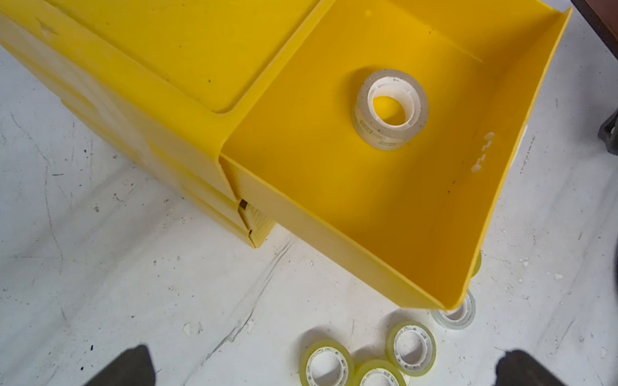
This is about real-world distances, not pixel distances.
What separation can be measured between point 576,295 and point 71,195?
520 millimetres

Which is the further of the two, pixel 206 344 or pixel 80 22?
pixel 206 344

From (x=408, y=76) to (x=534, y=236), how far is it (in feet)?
0.862

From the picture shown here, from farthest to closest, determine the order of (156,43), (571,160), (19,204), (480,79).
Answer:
1. (571,160)
2. (19,204)
3. (480,79)
4. (156,43)

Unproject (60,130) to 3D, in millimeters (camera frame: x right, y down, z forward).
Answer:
(-259, -62, 387)

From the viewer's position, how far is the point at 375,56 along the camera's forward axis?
0.821 feet

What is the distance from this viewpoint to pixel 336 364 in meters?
0.331

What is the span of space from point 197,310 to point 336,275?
0.434 ft

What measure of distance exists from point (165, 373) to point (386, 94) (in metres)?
0.286

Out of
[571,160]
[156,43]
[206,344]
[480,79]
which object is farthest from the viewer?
[571,160]

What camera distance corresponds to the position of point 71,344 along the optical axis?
0.331 m

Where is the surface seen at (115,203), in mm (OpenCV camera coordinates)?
(-190, 8, 368)

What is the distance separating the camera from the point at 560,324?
0.353 m

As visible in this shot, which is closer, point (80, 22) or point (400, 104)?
point (80, 22)

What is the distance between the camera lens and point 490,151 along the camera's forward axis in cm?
19.5

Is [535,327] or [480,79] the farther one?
[535,327]

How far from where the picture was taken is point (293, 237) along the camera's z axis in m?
0.365

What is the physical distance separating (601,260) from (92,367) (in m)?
0.507

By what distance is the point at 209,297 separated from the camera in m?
0.346

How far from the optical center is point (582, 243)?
1.242ft

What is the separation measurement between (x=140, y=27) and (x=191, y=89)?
40mm

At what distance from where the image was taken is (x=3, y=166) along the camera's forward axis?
37.3cm

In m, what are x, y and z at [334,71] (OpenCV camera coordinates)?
(0.018, -0.079, 0.242)
